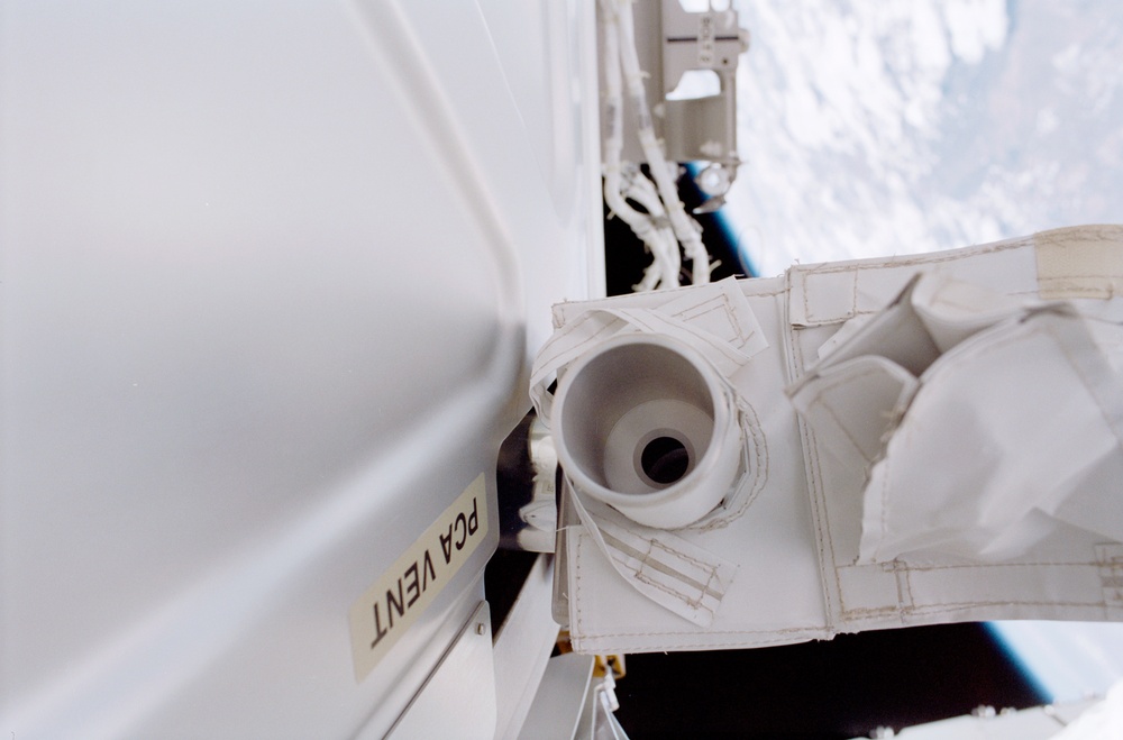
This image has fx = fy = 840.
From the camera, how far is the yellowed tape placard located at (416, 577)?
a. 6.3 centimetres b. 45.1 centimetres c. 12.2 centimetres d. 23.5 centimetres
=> b. 45.1 centimetres
